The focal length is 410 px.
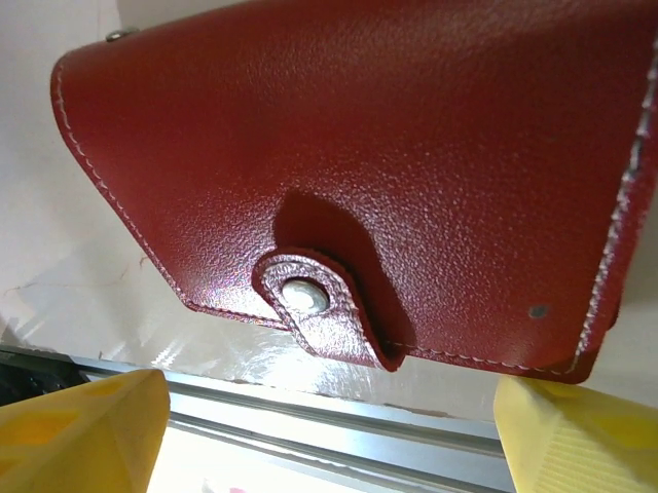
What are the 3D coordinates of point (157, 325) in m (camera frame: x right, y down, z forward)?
(-0.073, 0.034, 0.173)

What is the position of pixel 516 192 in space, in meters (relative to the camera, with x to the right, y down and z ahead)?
(0.025, -0.007, 0.054)

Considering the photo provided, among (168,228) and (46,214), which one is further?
(46,214)

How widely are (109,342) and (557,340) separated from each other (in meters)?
0.212

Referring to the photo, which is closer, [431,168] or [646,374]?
[431,168]

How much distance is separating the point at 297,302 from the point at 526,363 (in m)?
0.045

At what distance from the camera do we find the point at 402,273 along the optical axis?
70 millimetres

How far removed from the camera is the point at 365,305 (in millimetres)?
78

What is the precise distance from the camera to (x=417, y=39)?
4.7 centimetres

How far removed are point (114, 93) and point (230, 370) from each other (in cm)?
12.7

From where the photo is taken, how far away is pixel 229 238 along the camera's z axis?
80 millimetres

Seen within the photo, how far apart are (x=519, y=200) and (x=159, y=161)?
0.198 ft

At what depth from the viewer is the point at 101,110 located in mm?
71

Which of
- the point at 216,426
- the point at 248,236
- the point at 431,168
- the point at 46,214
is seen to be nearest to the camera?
the point at 431,168

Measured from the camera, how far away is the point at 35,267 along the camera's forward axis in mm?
194

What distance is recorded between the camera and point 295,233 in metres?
0.072

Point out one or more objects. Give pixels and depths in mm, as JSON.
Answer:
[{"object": "aluminium rail", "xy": [340, 426], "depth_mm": 156}, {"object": "card holder", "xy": [411, 144], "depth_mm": 55}]

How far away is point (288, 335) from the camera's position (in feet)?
0.444
